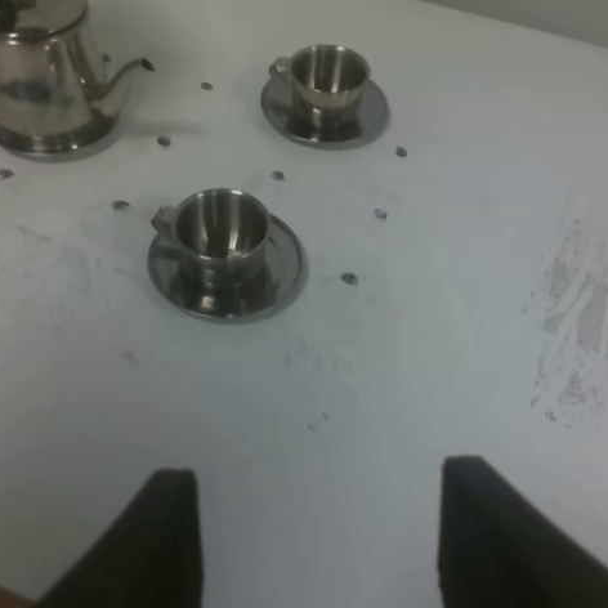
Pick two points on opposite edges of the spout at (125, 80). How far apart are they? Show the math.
True size ≈ 5.0 cm
Endpoints: (97, 109), (146, 61)
Size in the image = √((146 − 97)² + (109 − 61)²) = 69 px
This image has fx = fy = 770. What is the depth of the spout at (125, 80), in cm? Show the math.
Depth = focal length × true size / size in the image = 770 × 5.0 / 69 = 55.8 cm
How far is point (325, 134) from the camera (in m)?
0.56
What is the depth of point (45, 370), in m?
0.43
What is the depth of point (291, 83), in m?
0.55
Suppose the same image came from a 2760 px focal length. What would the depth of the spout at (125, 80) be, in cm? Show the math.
Depth = focal length × true size / size in the image = 2760 × 5.0 / 69 = 200.0 cm
